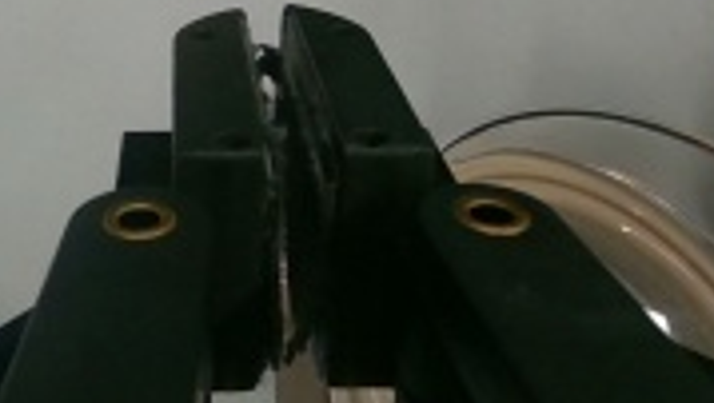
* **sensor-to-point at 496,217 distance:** 8.0 centimetres
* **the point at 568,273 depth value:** 7.2 centimetres
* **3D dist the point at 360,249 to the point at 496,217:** 1.3 centimetres
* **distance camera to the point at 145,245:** 7.1 centimetres
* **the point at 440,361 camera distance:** 7.7 centimetres
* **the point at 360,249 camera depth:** 8.4 centimetres
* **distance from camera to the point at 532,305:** 6.8 centimetres
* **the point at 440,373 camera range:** 7.8 centimetres
